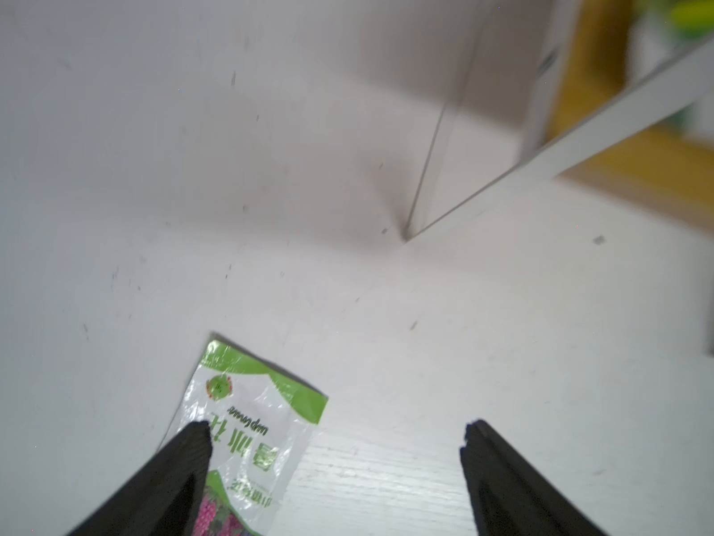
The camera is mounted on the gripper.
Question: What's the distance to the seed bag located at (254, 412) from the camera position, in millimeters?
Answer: Depth: 233 millimeters.

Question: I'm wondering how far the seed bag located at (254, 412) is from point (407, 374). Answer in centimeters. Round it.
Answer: I'd say 13 centimeters.

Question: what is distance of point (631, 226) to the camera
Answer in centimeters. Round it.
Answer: About 29 centimeters.

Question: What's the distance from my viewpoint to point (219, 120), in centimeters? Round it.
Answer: Around 25 centimeters.

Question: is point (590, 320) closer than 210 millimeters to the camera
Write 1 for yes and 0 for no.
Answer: 0

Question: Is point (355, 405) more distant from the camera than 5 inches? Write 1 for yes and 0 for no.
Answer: 1

